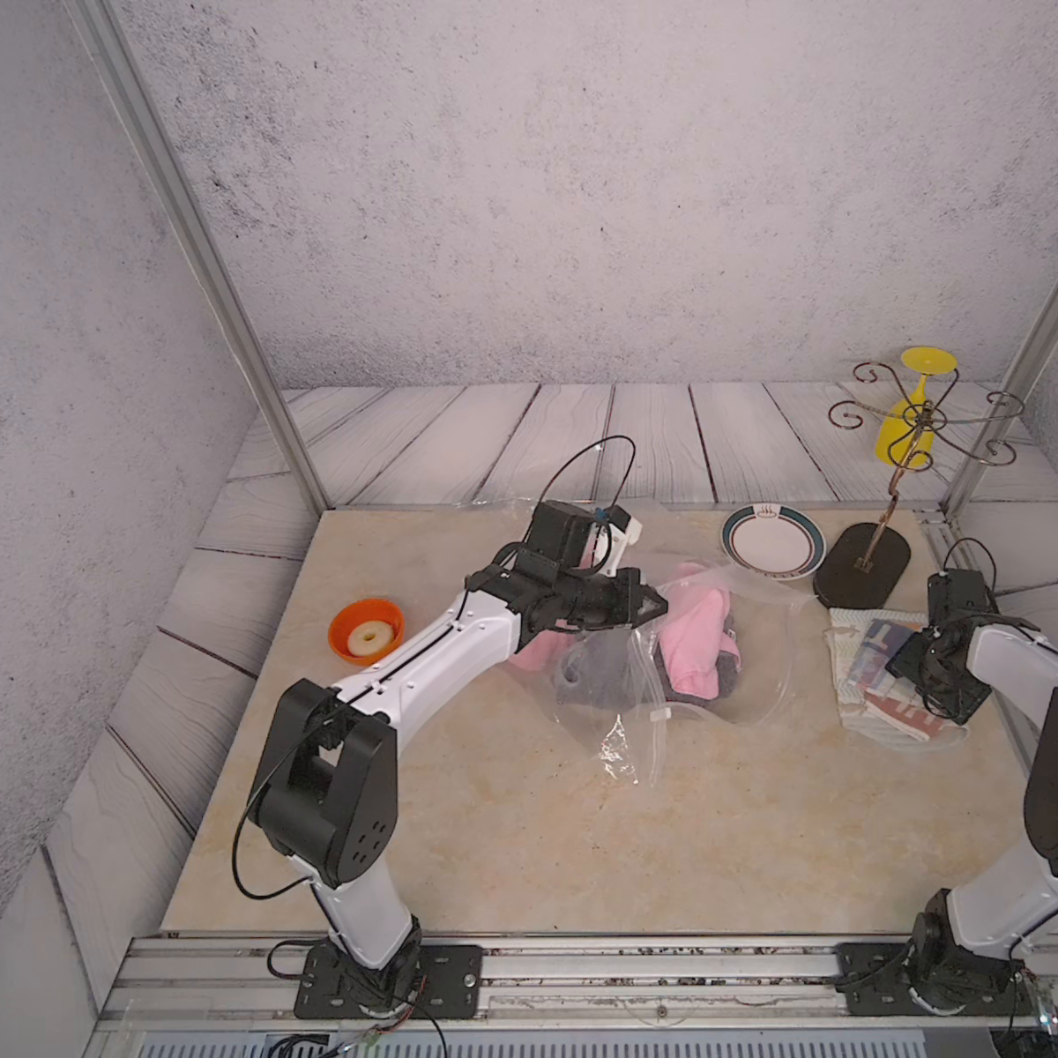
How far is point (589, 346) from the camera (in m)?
1.034
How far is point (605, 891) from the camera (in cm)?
81.4
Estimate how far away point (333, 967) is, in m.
0.687
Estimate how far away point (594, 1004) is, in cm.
73.2
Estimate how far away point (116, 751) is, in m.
0.742
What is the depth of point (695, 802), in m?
0.884
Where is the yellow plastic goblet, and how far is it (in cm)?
(906, 433), 89.1 cm
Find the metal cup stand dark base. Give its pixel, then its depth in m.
(875, 557), 1.111 m
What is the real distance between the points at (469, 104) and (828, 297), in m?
0.543
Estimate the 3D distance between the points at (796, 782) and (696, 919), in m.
0.223
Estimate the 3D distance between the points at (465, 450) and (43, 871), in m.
0.785
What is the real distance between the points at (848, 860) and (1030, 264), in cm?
84.7
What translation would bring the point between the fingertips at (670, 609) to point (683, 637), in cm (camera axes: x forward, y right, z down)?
5.7, 2.4, 4.1
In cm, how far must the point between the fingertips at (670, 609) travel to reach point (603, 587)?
12.0
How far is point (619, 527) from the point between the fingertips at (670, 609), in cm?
12.7
